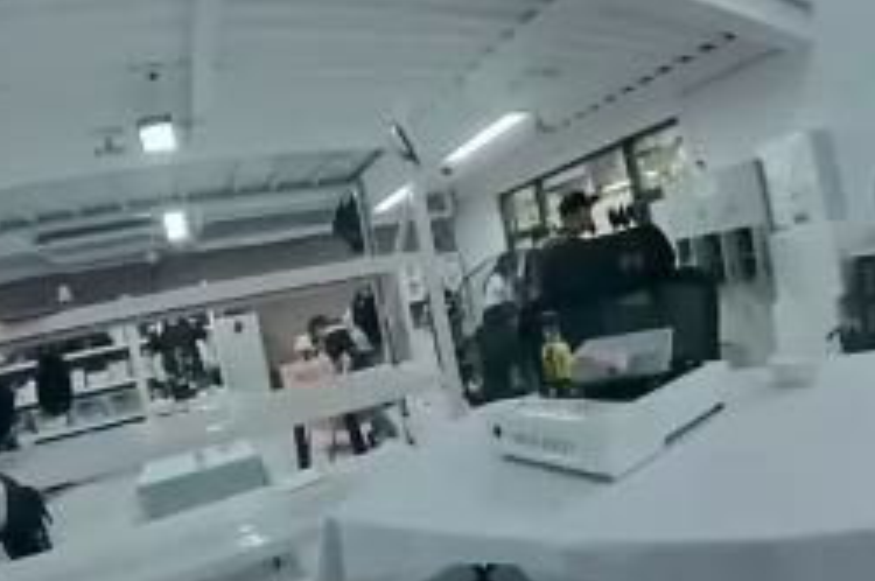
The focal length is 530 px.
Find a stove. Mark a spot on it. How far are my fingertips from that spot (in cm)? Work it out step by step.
Where the fingertips would meet: at (457, 562), depth ≈ 10.7 cm
Stove: at (603, 425), depth ≈ 64.2 cm
Ahead = object depth − fingertip depth = 64.2 − 10.7 = 53.5 cm
Right of the fingertips ≈ 14.9 cm
Down from the fingertips ≈ 8.6 cm
Straight-line distance = √(ahead² + right² + down²) = √(53.5² + 14.9² + 8.6²) = 56.2 cm
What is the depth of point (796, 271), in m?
3.250
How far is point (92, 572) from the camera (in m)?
1.314
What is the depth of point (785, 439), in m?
0.630
